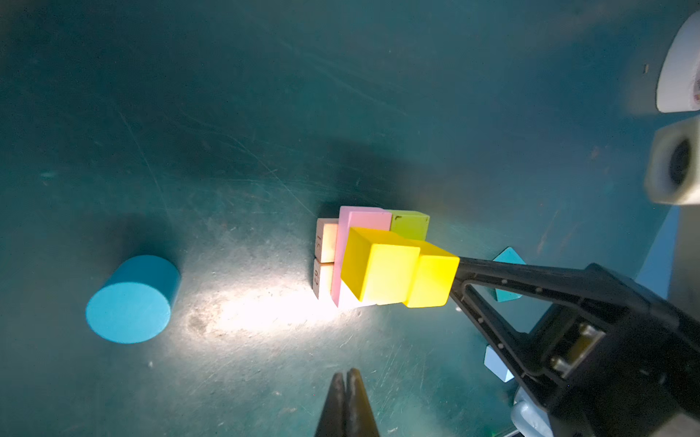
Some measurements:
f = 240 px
- Which is more close to camera, the spot at pixel x=137, y=79 or the spot at pixel x=334, y=420?
- The spot at pixel x=334, y=420.
- Which is more close to camera, the spot at pixel x=385, y=233 or the spot at pixel x=625, y=218?
- The spot at pixel x=385, y=233.
- Check whether the distance from the camera to the spot at pixel x=83, y=255 is below 0.3 m. True or false?
- True.
